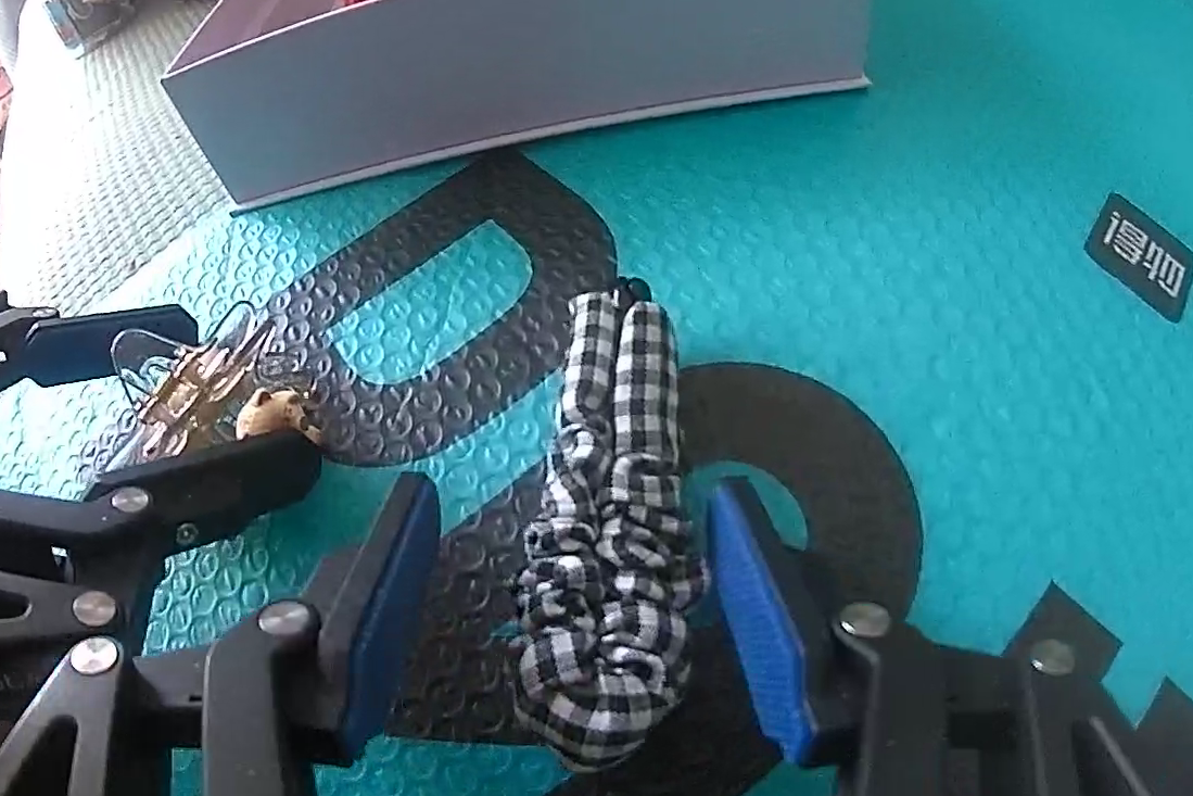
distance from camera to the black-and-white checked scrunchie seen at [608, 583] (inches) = 4.3
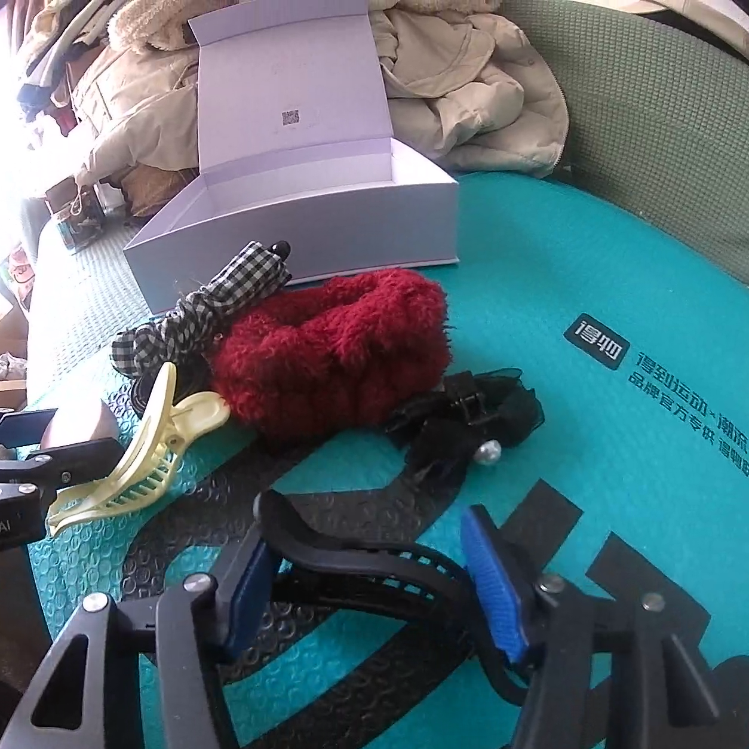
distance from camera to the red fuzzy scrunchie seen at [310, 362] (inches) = 5.6
